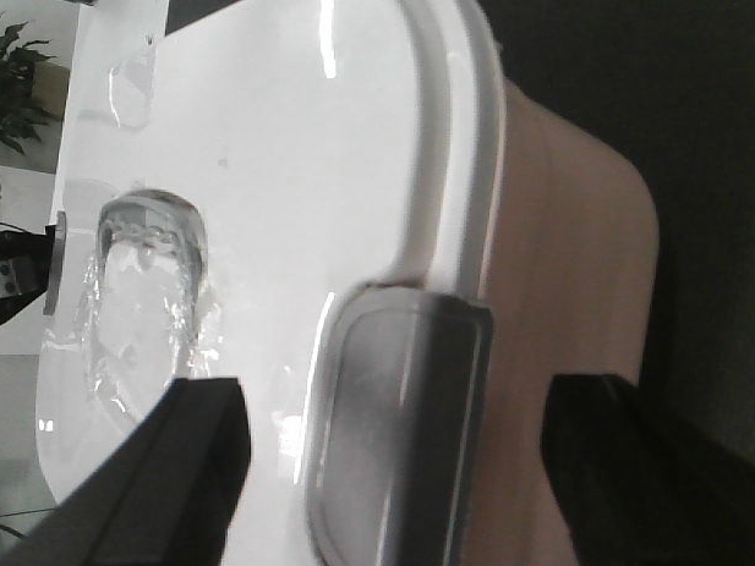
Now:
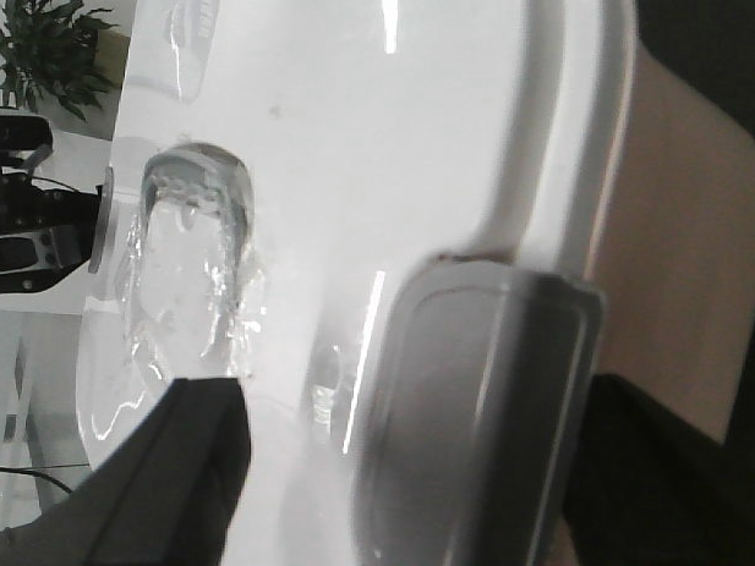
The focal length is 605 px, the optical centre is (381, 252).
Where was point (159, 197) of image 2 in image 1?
[115, 240]
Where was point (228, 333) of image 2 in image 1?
[188, 362]
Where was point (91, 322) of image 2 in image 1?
[49, 361]
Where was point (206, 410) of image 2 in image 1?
on the gripper
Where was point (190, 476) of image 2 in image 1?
on the gripper
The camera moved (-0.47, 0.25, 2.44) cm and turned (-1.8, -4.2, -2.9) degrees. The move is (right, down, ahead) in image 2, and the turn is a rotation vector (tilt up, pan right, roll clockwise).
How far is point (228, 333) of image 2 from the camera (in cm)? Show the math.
Match in image 1: (188, 362)
Lens distortion: small
With the camera's turn undone = (188, 362) rotated by (1.8, 4.2, 2.9) degrees = (232, 332)
Disparity in x = 232 − 228 = 4 px, too small to triangulate
Estimated depth ≈ 18.9 cm
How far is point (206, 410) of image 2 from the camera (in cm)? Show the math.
Match in image 1: it moves with the camera, so can't triangulate
Estimated depth ≈ 8.8 cm
